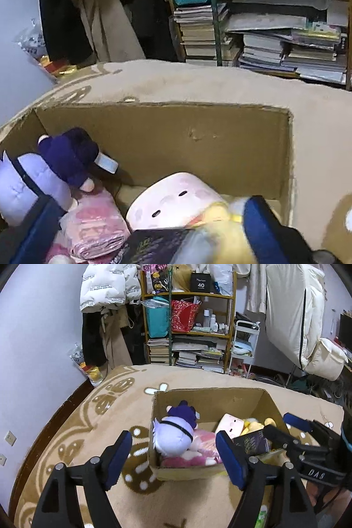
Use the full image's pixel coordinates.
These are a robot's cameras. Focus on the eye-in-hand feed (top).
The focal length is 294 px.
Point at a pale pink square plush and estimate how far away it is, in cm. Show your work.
Position in the image: (176, 201)
Endpoints: (128, 222), (211, 187)
Apparent size = √((211 - 128)² + (222 - 187)²) = 90 px
Actual size ≈ 7.2 cm
Depth = focal length × actual size / apparent size = 294 × 7.2 / 90 = 23.5 cm
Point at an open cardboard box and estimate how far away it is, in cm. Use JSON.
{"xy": [167, 135], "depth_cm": 24.2}
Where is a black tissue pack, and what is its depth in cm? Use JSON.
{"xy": [152, 256], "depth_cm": 15.1}
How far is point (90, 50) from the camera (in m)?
1.18
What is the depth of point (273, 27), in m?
0.94
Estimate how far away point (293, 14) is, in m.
0.91
